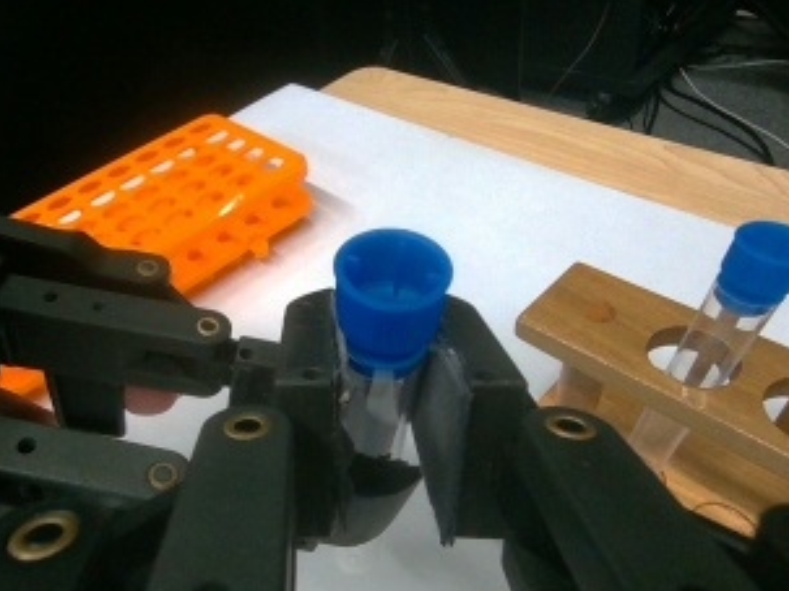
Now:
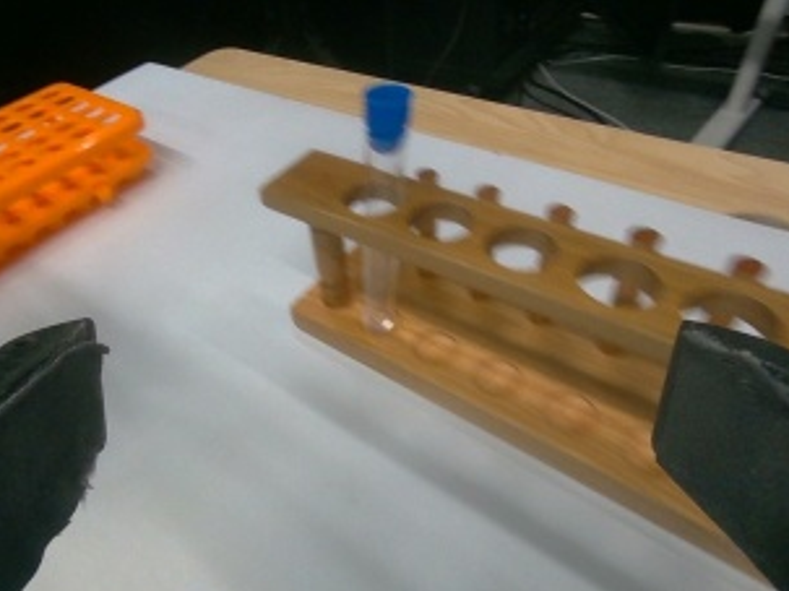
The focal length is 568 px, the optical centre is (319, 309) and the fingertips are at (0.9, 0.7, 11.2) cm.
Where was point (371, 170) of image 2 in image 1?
[702, 320]
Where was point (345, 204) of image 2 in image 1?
[647, 359]
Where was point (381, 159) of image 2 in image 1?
[745, 319]
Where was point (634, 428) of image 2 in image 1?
out of view
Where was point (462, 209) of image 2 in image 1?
out of view
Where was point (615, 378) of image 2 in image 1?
out of view
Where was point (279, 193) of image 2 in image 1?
[541, 326]
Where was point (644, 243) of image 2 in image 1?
out of view
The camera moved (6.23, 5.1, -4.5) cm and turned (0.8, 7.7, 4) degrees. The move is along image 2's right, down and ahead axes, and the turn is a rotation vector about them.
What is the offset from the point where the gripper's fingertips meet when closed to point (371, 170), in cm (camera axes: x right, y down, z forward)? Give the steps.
Same point in image 1: (702, 320)
Lens distortion: small
Corrected for the turn = (702, 320) rotated by (-0.8, -7.7, -4) degrees = (600, 305)
Shift in x = 600 - 371 = 229 px
Pixels from centre = 600 - 319 = 281 px
Depth = (focal length × move right - pixels from centre × move ahead) / shift = (568 × 6.23 - 281 × (-4.5)) / 229 = (3538.64 - (-1264.5)) / 229 = 4803.14 / 229 = 21.0 cm
Right of the camera = (x - centre x) × depth / focal length = (371 - 319) × 21.0 / 568 = 1.9 cm
Down from the camera = (y - centre y) × depth / focal length = (170 - 309) × 21.0 / 568 = -5.1 cm
Offset = (right, down, depth) - fingertips = (1.9, -5.1, 21.0) - (0.9, 0.7, 11.2) = (1.0, -5.8, 9.8) cm
Would the fingertips close on that exact spot? no
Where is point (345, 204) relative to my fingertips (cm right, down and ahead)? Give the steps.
Same point in image 1: (647, 359)
Lens distortion: small
Corrected for the turn = (647, 359) rotated by (-0.8, -7.7, -4) degrees = (555, 345)
Shift in x = 555 - 345 = 210 px
Pixels from centre = 555 - 319 = 236 px
Depth = (focal length × move right - pixels from centre × move ahead) / shift = (568 × 6.23 - 236 × (-4.5)) / 210 = (3538.64 - (-1062)) / 210 = 4600.64 / 210 = 21.9 cm
Right of the camera = (x - centre x) × depth / focal length = (345 - 319) × 21.9 / 568 = 1.0 cm
Down from the camera = (y - centre y) × depth / focal length = (204 - 309) × 21.9 / 568 = -4.0 cm
Offset = (right, down, depth) - fingertips = (1.0, -4.0, 21.9) - (0.9, 0.7, 11.2) = (0.1, -4.7, 10.7) cm
Would the fingertips close on that exact spot? no
